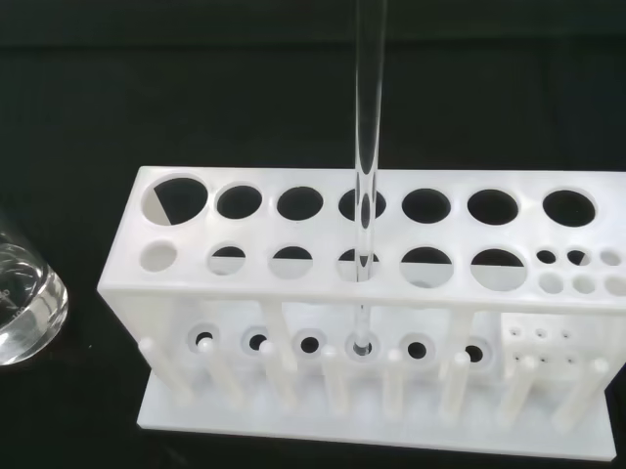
**Which is closer: the rod located at 367,157, the spot at 288,65?**
the rod located at 367,157

**Length of the straight line joining the spot at 590,30 and the spot at 377,348? Roughly is fine.**
314 millimetres

**Compute the depth of the spot at 328,350 in camera coordinates. Roughly is fine.**
250 millimetres

**Could you estimate how far the spot at 590,30 is from the camera? Roughly is fine.**
461 millimetres

**What's the range from the camera to the spot at 377,348? Roughly is fine.**
318 millimetres

**What is the distance between the spot at 288,65 and the rod located at 367,157, measured point to point? Roughly is fine.**
282 millimetres

**How far is the spot at 288,380 from where the picture was taken? Roughly is fine.**
280 millimetres

